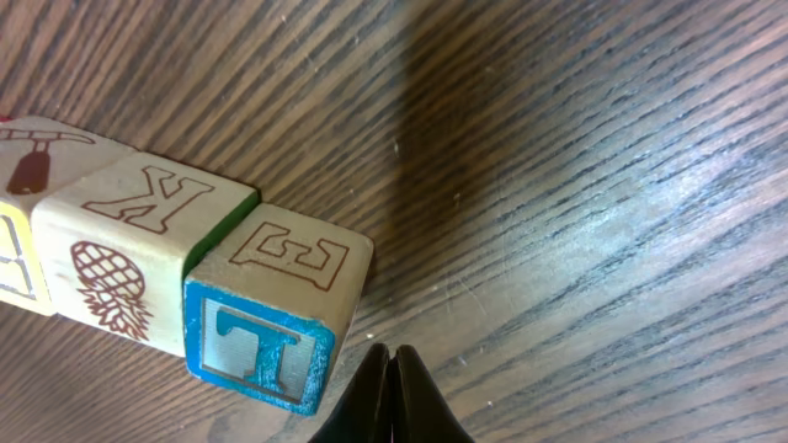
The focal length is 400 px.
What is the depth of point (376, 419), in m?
0.06
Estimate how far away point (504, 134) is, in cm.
7.9
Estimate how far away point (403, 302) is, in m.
0.11
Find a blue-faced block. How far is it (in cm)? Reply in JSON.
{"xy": [272, 289], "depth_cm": 7.8}
